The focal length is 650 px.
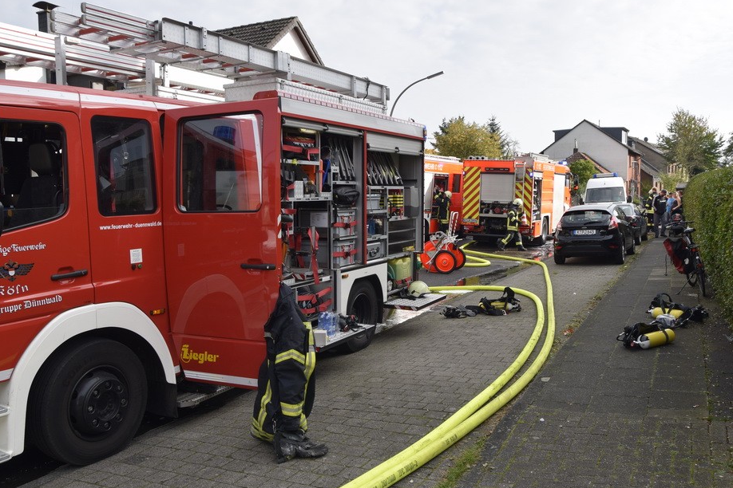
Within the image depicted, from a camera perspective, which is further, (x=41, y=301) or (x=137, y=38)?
(x=137, y=38)

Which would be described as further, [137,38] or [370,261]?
[370,261]

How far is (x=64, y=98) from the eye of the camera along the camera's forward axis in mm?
4737

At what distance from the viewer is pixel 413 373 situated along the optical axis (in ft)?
22.1

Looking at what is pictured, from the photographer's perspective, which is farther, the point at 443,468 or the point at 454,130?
the point at 454,130

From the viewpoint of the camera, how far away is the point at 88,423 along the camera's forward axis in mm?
4626

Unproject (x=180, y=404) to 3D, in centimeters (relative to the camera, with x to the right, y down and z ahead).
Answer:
(-154, 134, 540)

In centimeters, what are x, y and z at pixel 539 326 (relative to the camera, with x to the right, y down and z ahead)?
(219, 105, 818)

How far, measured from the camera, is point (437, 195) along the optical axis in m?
21.3

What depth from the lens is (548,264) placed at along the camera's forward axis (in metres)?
16.7

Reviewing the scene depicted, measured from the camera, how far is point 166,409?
17.4 feet

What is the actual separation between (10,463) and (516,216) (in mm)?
16450

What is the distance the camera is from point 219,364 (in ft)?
17.8

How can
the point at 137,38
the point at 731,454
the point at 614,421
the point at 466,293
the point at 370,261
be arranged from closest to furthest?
1. the point at 731,454
2. the point at 614,421
3. the point at 137,38
4. the point at 370,261
5. the point at 466,293

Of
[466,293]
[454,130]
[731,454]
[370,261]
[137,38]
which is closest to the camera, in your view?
[731,454]

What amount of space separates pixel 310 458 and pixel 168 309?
1.87m

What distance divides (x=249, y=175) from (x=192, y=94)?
4.43 ft

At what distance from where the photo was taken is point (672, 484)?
3.88 meters

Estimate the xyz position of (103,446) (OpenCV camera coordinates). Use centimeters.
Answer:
(-192, 148, 474)

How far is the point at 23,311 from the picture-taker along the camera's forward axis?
4.33 metres

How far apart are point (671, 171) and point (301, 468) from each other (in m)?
84.6

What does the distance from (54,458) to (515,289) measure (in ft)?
26.8

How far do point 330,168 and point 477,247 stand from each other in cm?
1524
